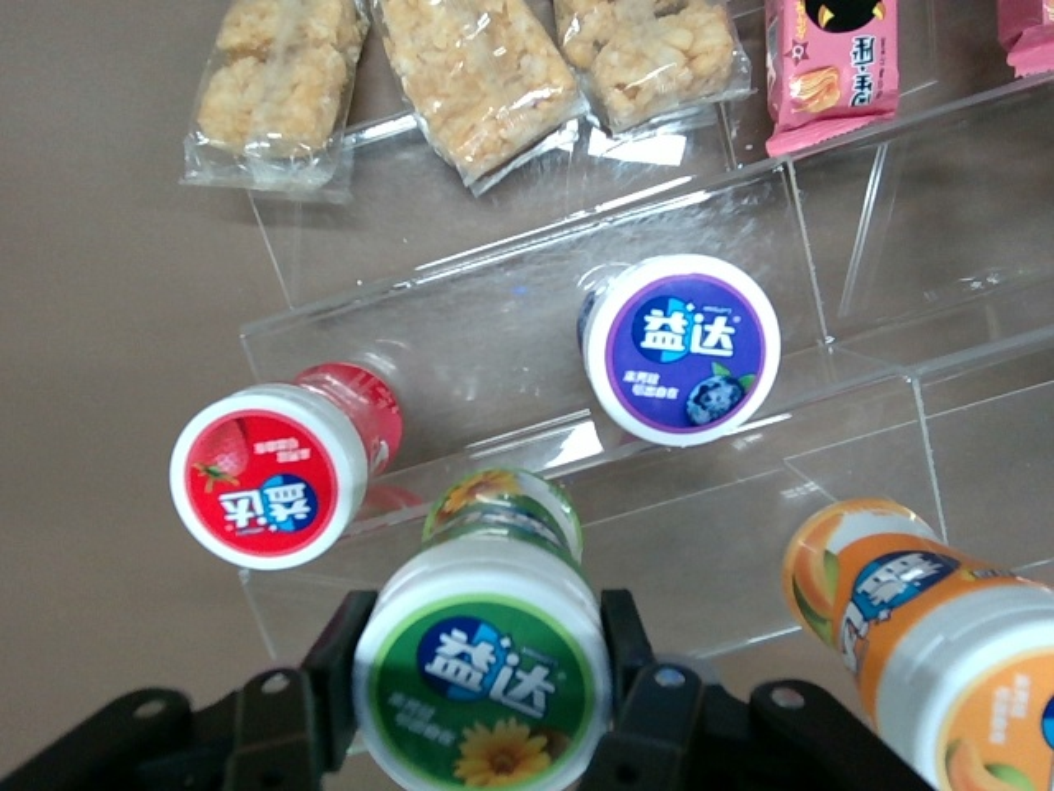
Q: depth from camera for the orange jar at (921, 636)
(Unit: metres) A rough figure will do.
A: Approx. 0.14 metres
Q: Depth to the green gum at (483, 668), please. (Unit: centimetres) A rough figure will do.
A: Approx. 13 centimetres
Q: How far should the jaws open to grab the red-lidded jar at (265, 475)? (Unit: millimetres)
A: Approx. 52 millimetres
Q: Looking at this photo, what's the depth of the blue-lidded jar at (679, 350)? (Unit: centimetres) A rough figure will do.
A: Approx. 18 centimetres
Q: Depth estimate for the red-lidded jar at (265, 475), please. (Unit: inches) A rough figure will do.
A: Approx. 7 inches
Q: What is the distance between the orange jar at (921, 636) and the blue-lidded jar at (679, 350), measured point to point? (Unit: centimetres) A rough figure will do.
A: Approx. 9 centimetres
